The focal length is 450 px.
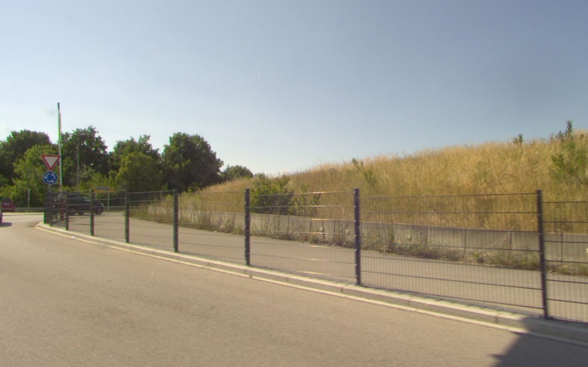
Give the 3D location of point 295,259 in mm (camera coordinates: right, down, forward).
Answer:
(53, 1562, 9685)

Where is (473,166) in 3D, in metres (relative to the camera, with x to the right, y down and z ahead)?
(7.19, -0.64, 17.44)

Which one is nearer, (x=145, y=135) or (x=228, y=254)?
(x=228, y=254)

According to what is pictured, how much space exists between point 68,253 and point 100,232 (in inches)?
212

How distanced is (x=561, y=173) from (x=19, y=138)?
86163mm

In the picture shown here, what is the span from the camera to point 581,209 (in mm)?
12018

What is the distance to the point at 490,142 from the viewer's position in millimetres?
22467

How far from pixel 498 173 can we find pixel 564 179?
2337 mm

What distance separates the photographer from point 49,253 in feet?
34.5

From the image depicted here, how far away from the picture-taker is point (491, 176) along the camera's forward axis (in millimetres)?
16168

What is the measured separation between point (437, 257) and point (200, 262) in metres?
5.34

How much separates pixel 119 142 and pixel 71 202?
70210 millimetres

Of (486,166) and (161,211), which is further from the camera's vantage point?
(161,211)

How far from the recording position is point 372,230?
11928mm

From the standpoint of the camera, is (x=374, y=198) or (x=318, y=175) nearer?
(x=374, y=198)

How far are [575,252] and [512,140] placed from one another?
48.0 ft

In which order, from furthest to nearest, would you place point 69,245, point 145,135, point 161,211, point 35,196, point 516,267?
point 145,135 > point 35,196 > point 161,211 > point 69,245 > point 516,267

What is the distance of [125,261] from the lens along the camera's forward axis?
30.2ft

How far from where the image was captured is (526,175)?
48.8 feet

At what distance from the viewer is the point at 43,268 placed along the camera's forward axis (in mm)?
8633

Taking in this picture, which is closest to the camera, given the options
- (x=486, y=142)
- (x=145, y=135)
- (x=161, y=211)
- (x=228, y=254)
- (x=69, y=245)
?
(x=228, y=254)

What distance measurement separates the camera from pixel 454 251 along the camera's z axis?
10.1 meters

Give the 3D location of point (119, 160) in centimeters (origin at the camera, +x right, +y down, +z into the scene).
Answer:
(-2934, -373, 7879)
